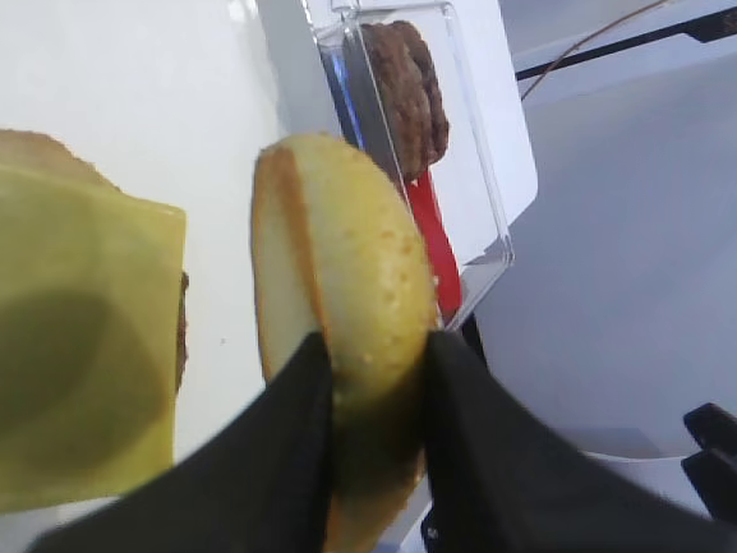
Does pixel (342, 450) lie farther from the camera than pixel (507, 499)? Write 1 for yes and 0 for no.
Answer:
1
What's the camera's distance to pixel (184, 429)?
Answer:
0.259 m
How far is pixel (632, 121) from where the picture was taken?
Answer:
1.365 m
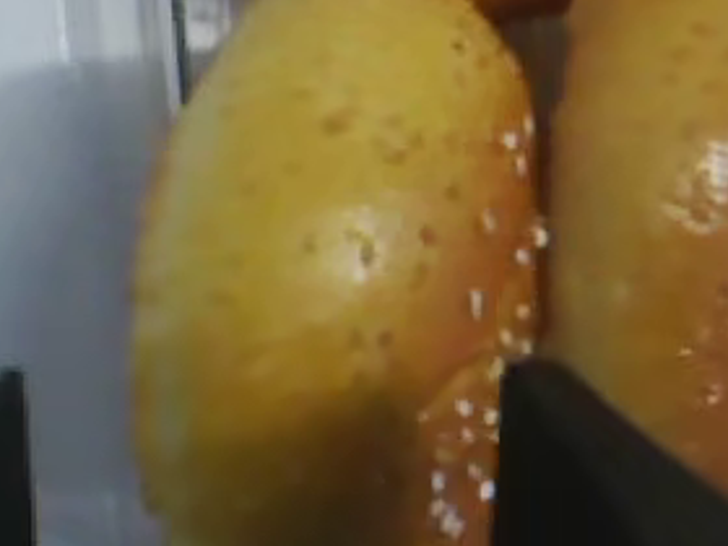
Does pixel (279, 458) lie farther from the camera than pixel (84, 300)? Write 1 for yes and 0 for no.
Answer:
0
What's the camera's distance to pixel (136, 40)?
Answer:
0.183 m
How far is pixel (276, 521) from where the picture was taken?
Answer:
0.125 m
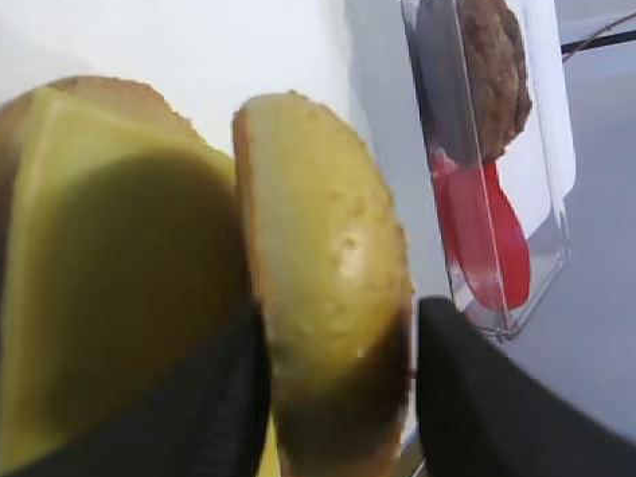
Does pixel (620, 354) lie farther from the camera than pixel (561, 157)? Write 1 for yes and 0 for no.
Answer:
1
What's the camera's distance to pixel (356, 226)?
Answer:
0.111 m
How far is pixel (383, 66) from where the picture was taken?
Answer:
0.311 m
